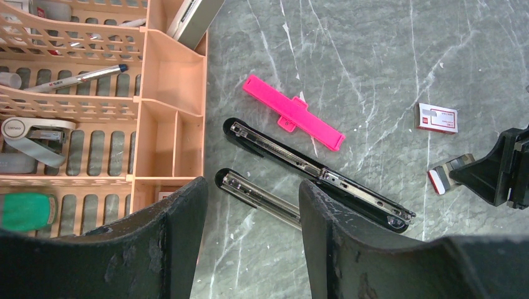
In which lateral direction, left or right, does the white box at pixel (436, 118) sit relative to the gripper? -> Right.
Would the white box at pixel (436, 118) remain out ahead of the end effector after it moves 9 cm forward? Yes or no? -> Yes.
